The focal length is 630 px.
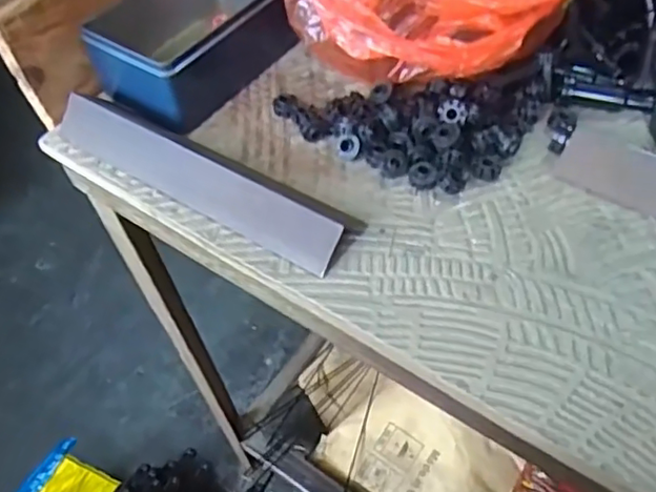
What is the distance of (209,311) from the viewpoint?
1.370 meters

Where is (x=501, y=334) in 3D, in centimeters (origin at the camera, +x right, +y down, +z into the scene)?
(9.8, 5.0, 35.8)

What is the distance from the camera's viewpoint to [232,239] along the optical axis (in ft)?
1.350

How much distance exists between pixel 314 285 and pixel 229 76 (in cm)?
20.0

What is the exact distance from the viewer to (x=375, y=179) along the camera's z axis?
1.442 ft

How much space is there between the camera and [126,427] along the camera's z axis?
124.9 cm

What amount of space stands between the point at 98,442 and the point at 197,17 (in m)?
0.907

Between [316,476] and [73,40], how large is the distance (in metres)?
0.739

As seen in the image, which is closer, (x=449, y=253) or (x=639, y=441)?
(x=639, y=441)

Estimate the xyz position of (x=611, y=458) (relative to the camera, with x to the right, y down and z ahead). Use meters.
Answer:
(0.140, 0.105, 0.312)

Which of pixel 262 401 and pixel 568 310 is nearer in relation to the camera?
pixel 568 310

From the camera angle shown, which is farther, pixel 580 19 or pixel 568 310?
pixel 580 19

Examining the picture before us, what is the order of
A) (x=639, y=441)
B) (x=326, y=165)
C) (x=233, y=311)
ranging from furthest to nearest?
1. (x=233, y=311)
2. (x=326, y=165)
3. (x=639, y=441)

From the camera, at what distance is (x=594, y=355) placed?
1.136ft

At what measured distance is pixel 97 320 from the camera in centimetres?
137.9

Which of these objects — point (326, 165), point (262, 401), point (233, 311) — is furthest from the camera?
point (233, 311)

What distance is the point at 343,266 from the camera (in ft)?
1.289

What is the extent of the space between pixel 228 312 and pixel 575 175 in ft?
3.373

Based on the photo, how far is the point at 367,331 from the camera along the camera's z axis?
363mm

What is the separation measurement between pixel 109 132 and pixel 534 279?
0.313m

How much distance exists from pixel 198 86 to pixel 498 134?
220 millimetres

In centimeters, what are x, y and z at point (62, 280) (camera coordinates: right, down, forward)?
(-60.4, 7.8, 144.0)

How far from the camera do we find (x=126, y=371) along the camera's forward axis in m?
1.304
